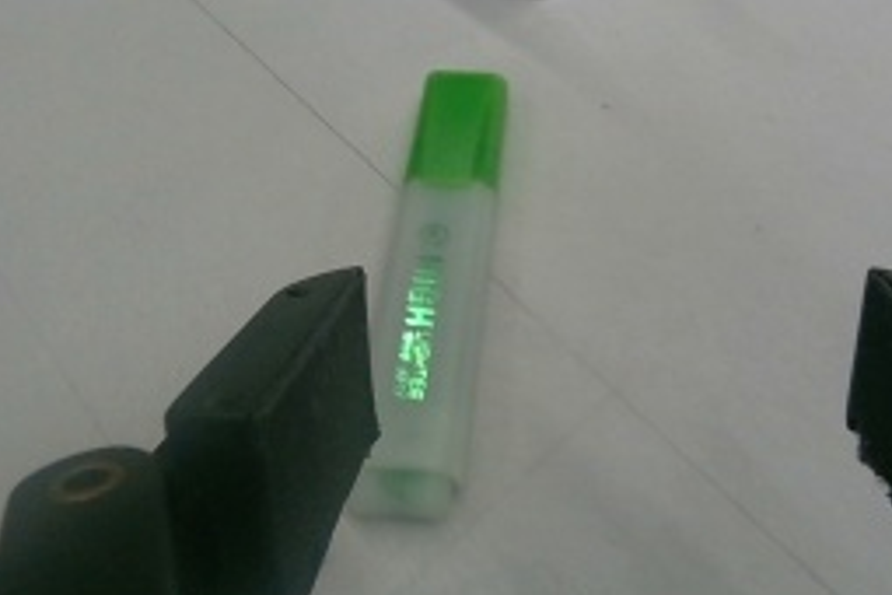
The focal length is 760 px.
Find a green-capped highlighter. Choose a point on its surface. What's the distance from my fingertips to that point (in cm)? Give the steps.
Where the fingertips would meet: pixel (604, 320), depth ≈ 11.2 cm
Green-capped highlighter: pixel (425, 337), depth ≈ 16.9 cm
Forward = object depth - fingertip depth = 16.9 - 11.2 = 5.7 cm
Right of the fingertips ≈ -3.5 cm
Down from the fingertips ≈ 0.7 cm
Straight-line distance = sqrt(forward^2 + right^2 + down^2) = sqrt(5.7^2 + (-3.5)^2 + 0.7^2) = 6.7 cm
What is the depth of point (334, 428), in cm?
8.4
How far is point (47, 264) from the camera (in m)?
0.198
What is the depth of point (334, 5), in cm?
24.8
